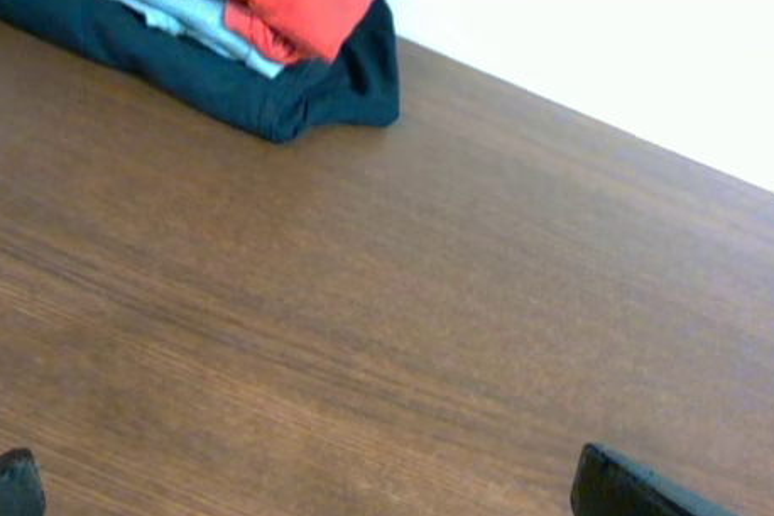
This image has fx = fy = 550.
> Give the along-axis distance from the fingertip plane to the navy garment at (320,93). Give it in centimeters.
About 30.1 cm
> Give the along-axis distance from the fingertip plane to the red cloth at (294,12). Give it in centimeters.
About 25.6 cm
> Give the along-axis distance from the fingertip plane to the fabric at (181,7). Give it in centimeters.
About 28.3 cm
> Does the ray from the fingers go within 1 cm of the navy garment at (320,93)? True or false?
False
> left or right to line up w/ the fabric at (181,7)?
Left
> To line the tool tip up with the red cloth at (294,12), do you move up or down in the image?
Up
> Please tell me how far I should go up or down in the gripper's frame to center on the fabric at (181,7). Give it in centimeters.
7.6 cm up
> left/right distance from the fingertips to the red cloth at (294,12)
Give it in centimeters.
1.0 cm left
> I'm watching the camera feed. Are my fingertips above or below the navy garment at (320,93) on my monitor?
Below
